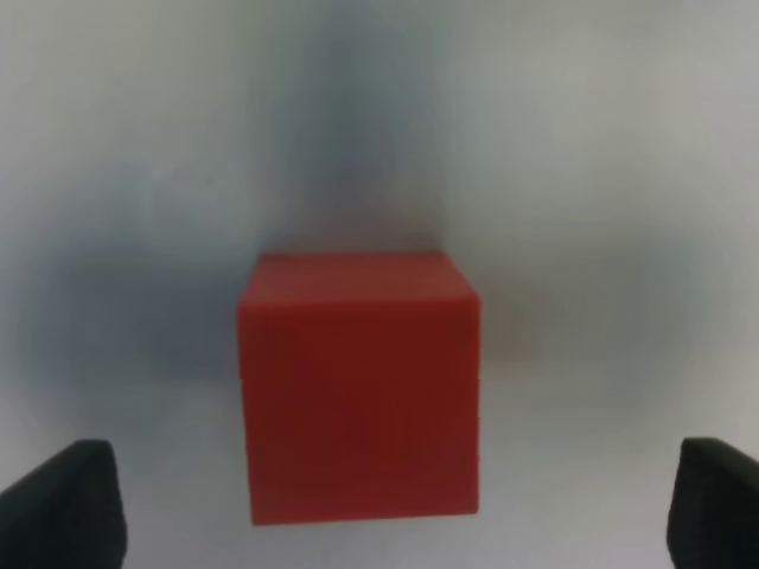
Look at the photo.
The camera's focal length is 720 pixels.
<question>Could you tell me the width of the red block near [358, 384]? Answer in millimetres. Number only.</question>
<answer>42</answer>
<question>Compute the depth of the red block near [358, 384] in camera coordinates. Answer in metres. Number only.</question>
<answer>0.128</answer>
